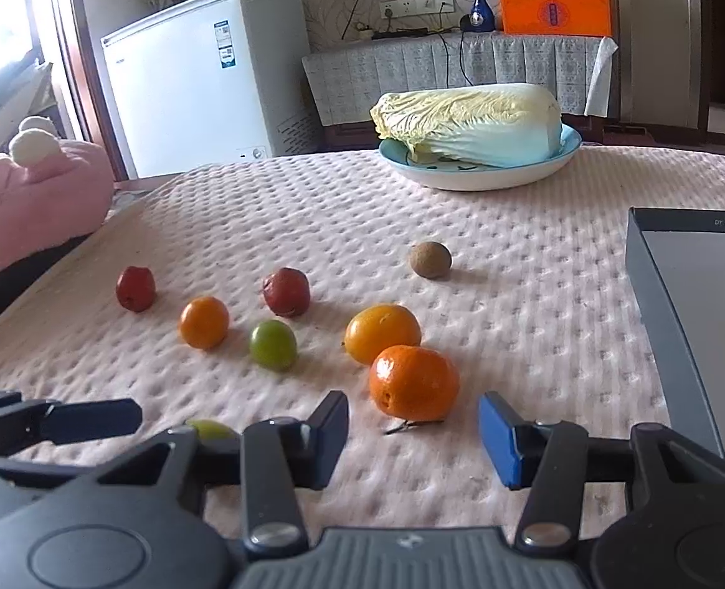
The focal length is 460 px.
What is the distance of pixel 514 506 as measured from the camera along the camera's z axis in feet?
0.516

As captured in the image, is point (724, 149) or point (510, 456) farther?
point (724, 149)

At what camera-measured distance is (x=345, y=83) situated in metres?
1.744

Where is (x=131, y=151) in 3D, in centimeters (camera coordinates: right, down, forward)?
(-115.4, -68.8, 199.5)

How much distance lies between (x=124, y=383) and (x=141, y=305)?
84 millimetres

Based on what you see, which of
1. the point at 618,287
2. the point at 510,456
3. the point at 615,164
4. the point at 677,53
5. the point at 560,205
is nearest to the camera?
the point at 510,456

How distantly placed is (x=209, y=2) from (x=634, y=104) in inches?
72.74

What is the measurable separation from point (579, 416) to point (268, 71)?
1844mm

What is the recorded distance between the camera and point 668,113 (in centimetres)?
163.4

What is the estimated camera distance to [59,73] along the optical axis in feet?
5.799

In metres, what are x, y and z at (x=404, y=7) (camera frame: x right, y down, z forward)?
(0.162, -1.321, 1.831)

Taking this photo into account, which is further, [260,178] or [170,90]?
[170,90]

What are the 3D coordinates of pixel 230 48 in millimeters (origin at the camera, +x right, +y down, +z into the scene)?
(-537, -946, 1564)

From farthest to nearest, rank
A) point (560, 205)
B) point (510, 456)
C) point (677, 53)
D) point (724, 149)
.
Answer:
point (724, 149), point (677, 53), point (560, 205), point (510, 456)

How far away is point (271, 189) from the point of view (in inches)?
19.64

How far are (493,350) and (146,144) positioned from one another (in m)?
2.183

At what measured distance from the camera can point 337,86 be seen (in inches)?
69.46

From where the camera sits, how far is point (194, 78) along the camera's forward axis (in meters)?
1.682

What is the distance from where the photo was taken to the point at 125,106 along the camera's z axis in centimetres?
185.5

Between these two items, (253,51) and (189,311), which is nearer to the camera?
(189,311)

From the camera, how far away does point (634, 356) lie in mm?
204

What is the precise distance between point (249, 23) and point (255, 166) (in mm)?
1298

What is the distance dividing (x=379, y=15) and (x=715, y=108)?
7.266 feet
